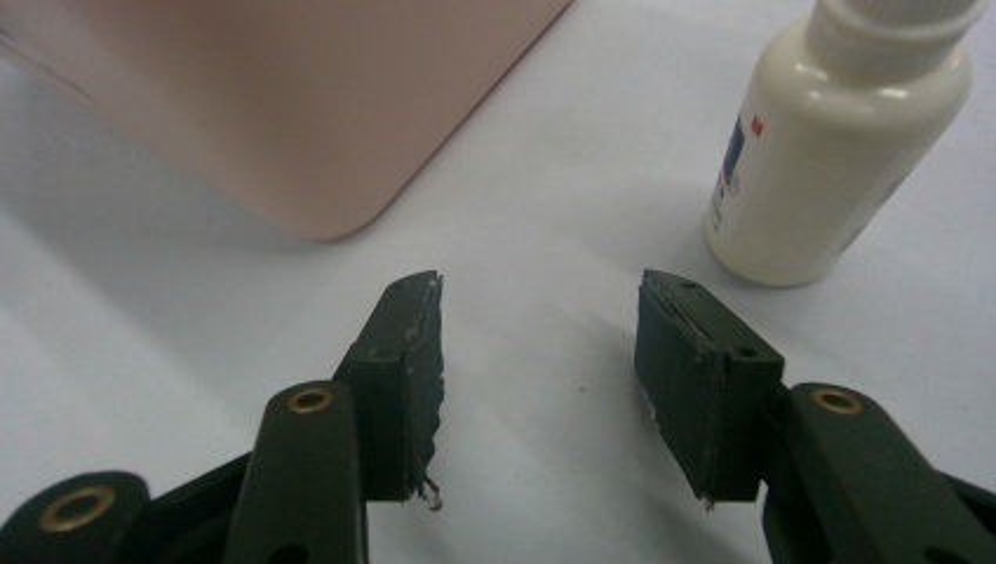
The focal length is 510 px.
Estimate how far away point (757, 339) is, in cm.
7.1
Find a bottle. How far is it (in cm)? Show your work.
Pixel: (835, 142)
Edges: (761, 56), (905, 176)
Size in pixels = sqrt((905 - 761)**2 + (176 - 56)**2) = 187 px
Actual size ~ 3.2 cm
Depth = focal length * actual size / size in pixels = 510 * 3.2 / 187 = 8.7 cm
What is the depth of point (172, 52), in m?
0.09
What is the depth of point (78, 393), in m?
0.14
